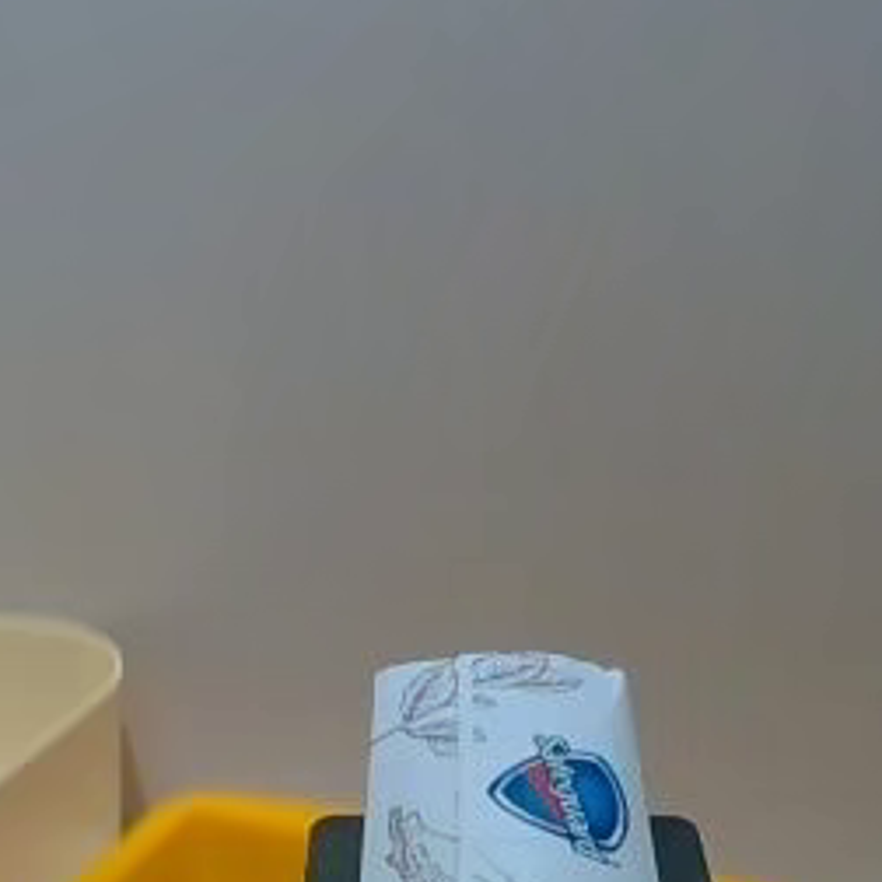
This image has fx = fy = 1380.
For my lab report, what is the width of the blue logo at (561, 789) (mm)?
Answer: about 14 mm
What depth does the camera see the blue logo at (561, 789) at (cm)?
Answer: about 15.9 cm
